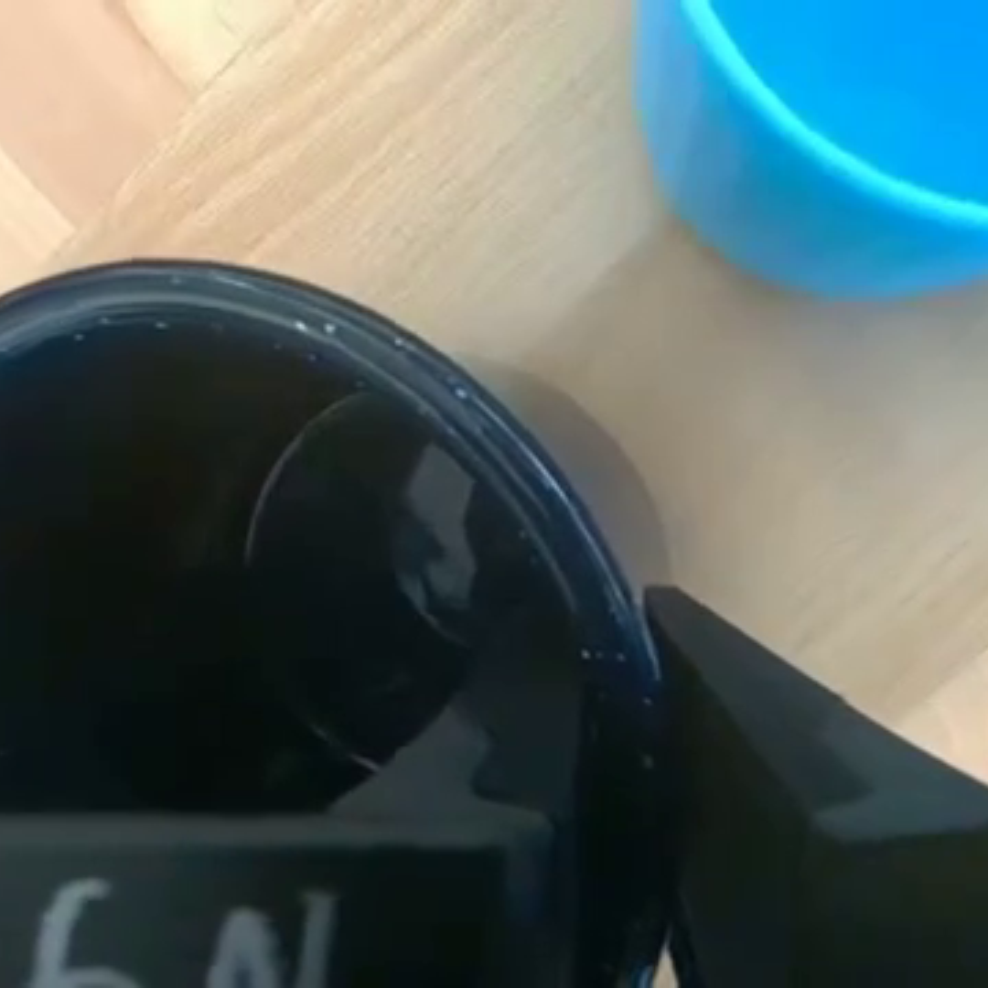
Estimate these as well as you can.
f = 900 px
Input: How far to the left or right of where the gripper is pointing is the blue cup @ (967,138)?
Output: 7.5 centimeters right
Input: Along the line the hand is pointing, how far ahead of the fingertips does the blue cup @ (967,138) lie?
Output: 8.8 centimeters
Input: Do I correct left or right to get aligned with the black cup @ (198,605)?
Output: Left
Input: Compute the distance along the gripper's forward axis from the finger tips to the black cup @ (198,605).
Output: 3.7 centimeters
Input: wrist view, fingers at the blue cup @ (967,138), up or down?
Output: Up
